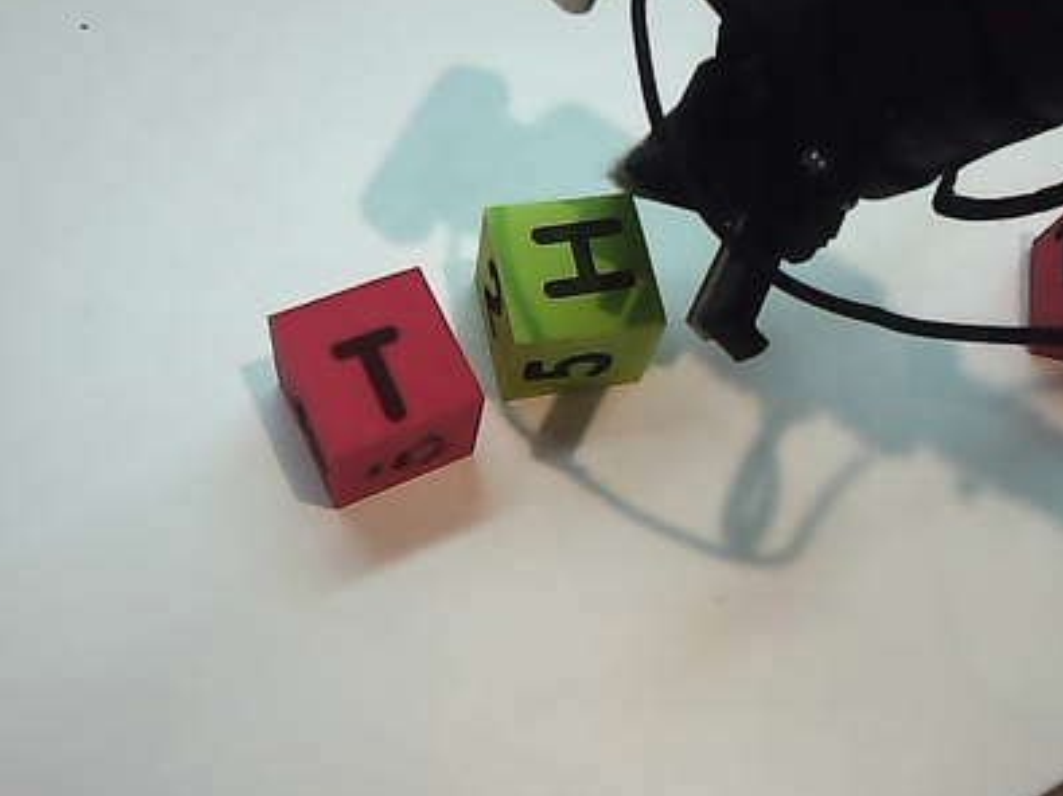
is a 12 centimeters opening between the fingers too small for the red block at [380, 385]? No
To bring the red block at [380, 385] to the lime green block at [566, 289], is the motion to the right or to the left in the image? Right
